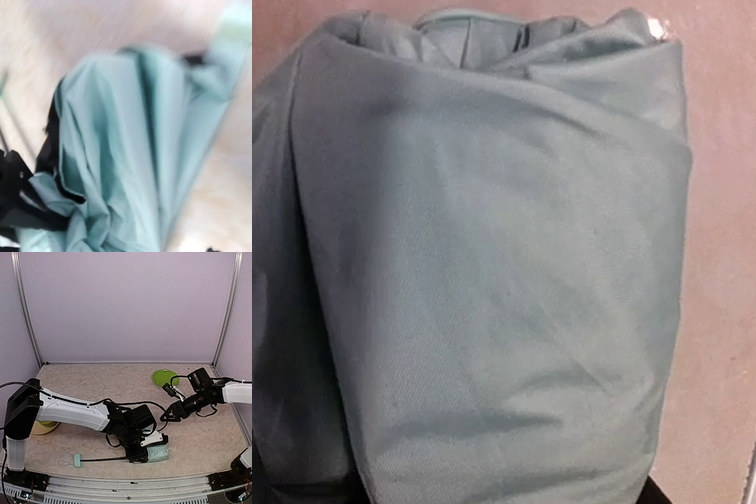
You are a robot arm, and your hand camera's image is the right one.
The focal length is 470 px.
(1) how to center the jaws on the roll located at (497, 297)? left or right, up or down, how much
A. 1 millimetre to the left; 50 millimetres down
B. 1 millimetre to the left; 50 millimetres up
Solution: B
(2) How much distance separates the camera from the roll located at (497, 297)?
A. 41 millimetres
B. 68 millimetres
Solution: B
